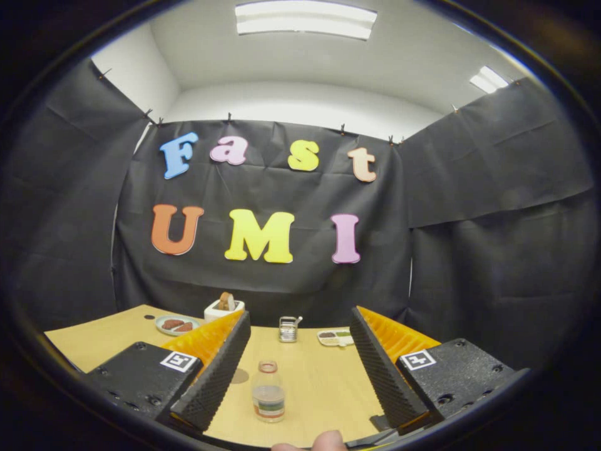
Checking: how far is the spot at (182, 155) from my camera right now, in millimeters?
1177

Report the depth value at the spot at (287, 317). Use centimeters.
79.9

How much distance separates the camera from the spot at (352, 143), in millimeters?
1362

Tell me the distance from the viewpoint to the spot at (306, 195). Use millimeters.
1182

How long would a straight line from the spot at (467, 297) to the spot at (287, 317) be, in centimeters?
86.6

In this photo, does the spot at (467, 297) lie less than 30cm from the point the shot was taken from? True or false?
False.

